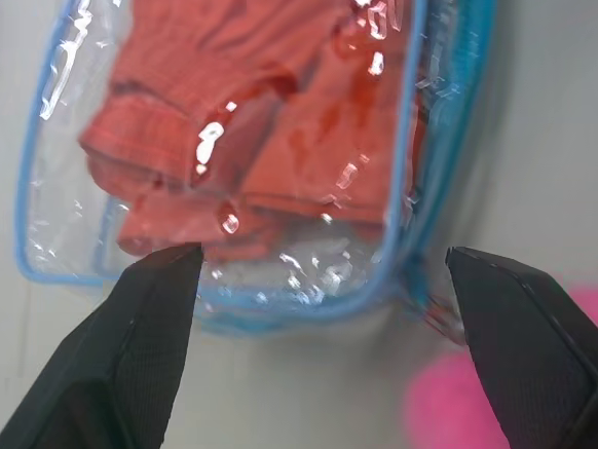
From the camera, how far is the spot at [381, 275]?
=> 5 inches
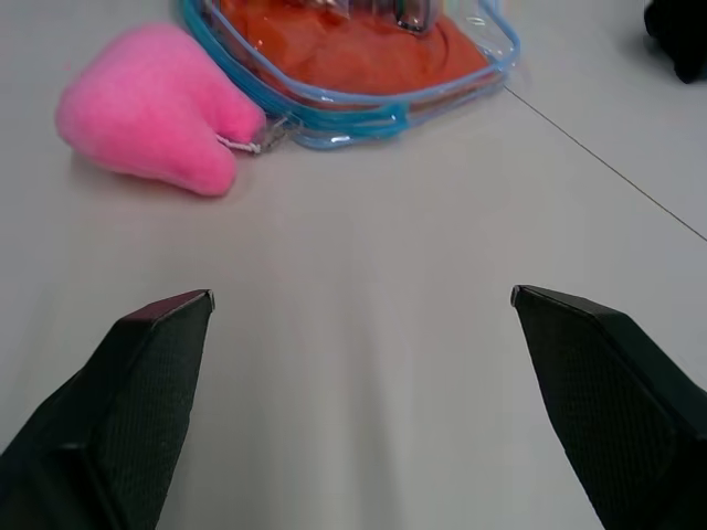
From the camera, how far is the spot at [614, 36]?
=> 15 inches
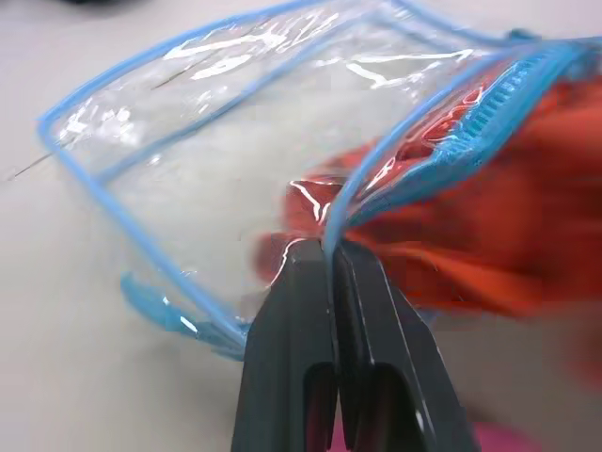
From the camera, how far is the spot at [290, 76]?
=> 10 inches
